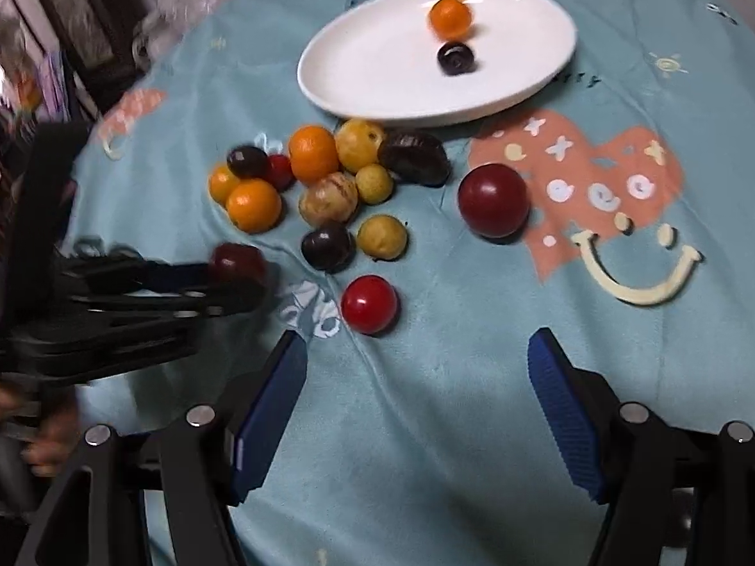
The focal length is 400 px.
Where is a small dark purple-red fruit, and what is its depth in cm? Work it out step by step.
Position in the image: (494, 205)
Opposite edges: (486, 165), (501, 238)
Span in pixels = sqrt((501 - 486)^2 + (238 - 165)^2) = 75 px
Real span ≈ 4.2 cm
Depth = focal length * real span / span in pixels = 400 * 4.2 / 75 = 22.4 cm
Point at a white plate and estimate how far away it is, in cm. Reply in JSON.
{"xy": [369, 66], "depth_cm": 36.3}
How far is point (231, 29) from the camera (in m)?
0.528
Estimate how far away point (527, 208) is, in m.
0.219
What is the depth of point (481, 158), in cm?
26.6
